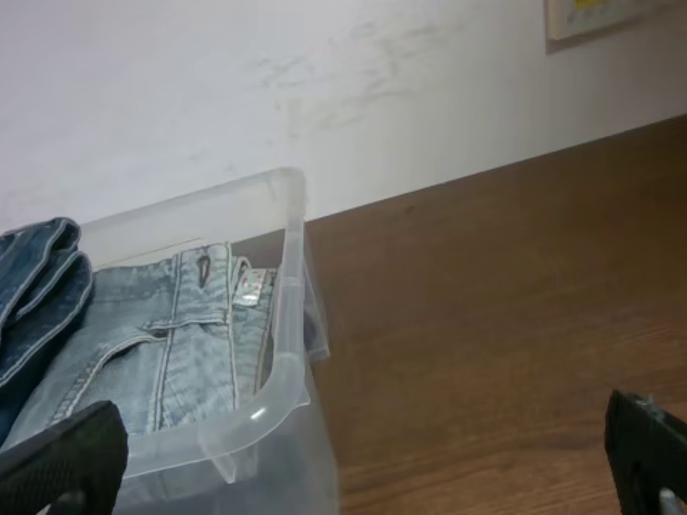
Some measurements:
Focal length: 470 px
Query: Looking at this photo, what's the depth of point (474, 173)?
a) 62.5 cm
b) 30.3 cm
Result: a
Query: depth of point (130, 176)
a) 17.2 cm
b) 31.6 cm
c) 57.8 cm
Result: c
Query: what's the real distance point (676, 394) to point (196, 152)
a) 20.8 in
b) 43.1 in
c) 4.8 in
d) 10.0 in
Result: a
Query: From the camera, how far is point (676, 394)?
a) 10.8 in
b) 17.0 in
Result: a
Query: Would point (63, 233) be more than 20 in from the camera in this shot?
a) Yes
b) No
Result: b
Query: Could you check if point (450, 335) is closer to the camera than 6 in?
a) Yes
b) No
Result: b
